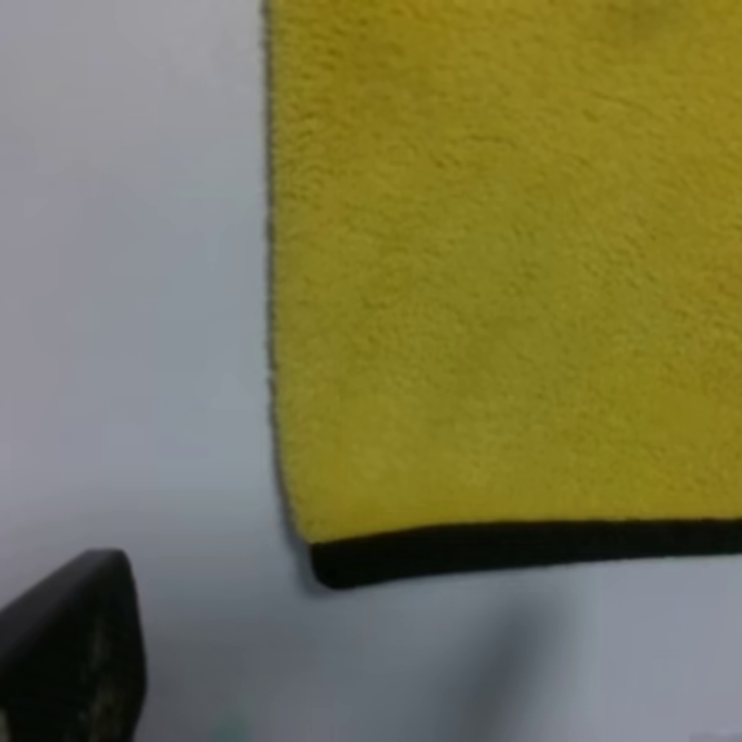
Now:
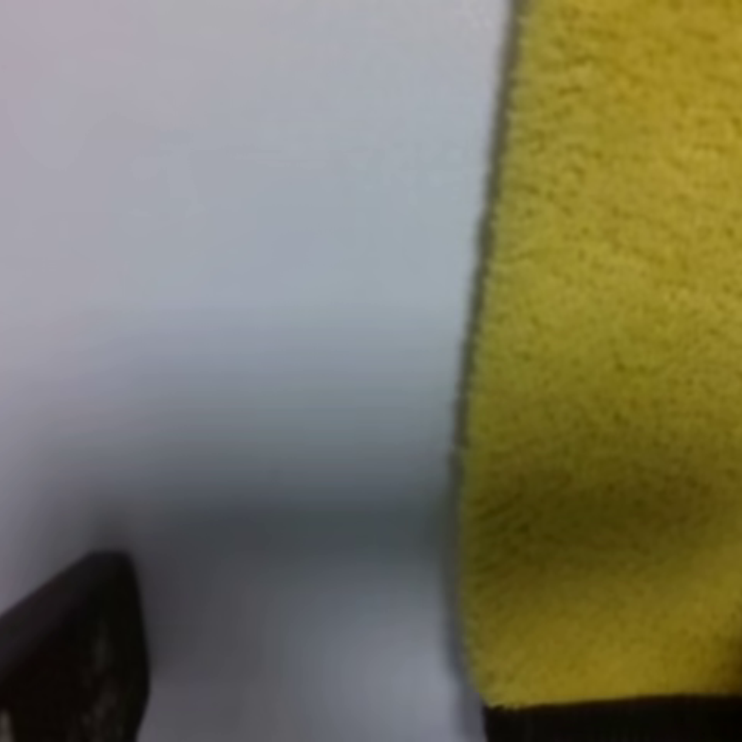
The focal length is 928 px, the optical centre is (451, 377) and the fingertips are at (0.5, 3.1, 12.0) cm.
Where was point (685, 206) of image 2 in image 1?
[391, 200]
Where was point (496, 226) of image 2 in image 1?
[275, 221]
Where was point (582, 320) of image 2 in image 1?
[336, 275]
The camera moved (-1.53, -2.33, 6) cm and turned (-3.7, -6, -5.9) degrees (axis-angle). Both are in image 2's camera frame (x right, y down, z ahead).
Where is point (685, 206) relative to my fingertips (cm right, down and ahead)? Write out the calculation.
Match in image 1: (391, 200)
Lens distortion: small
Corrected for the turn = (391, 200) rotated by (3.7, 6, 5.9) degrees = (510, 137)
Parallax in x = 510 - 685 = -175 px
Pixels from centre = 510 - 451 = 59 px
Depth = (focal length * move right - pixels from centre * move ahead) / parallax = (928 * (-1.53) - 59 * 6) / (-175) = (-1419.84 - 354) / (-175) = -1773.84 / (-175) = 10.1 cm
Right of the camera = (x - centre x) * depth / focal length = (685 - 451) * 10.1 / 928 = 2.5 cm
Down from the camera = (y - centre y) * depth / focal length = (206 - 377) * 10.1 / 928 = -1.9 cm
Offset = (right, down, depth) - fingertips = (2.5, -1.9, 10.1) - (0.5, 3.1, 12.0) = (2.0, -5.0, -1.9) cm
Between the fingers? no
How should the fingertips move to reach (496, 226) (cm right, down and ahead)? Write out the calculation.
Match in image 1: (275, 221)
Lens distortion: small
Corrected for the turn = (275, 221) rotated by (3.7, 6, 5.9) degrees = (392, 149)
Parallax in x = 392 - 496 = -104 px
Pixels from centre = 392 - 451 = -59 px
Depth = (focal length * move right - pixels from centre * move ahead) / parallax = (928 * (-1.53) - (-59) * 6) / (-104) = (-1419.84 - (-354)) / (-104) = -1065.84 / (-104) = 10.2 cm
Right of the camera = (x - centre x) * depth / focal length = (496 - 451) * 10.2 / 928 = 0.5 cm
Down from the camera = (y - centre y) * depth / focal length = (226 - 377) * 10.2 / 928 = -1.7 cm
Offset = (right, down, depth) - fingertips = (0.5, -1.7, 10.2) - (0.5, 3.1, 12.0) = (0.0, -4.8, -1.8) cm
Between the fingers? no
